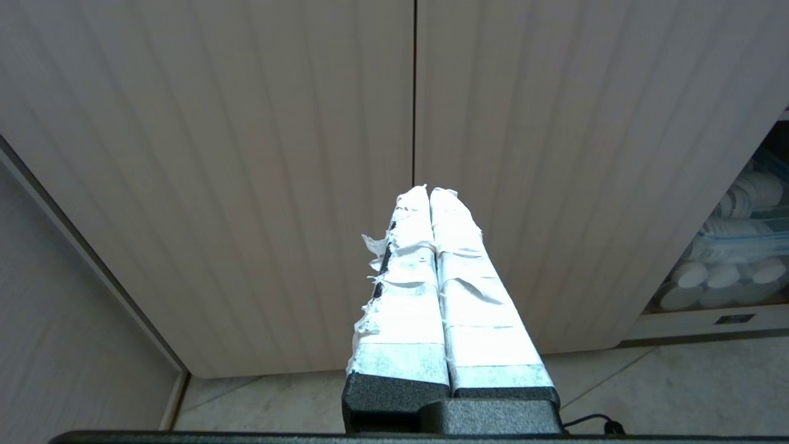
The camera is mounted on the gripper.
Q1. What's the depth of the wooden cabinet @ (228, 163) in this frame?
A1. 17.4 inches from the camera.

